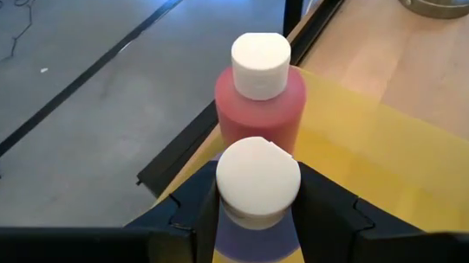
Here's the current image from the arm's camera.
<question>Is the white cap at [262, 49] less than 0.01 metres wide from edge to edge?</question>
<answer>nope</answer>
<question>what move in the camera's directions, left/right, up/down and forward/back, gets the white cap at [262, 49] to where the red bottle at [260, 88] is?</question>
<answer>0.001 metres left, then 0.018 metres down, then 0.002 metres forward</answer>
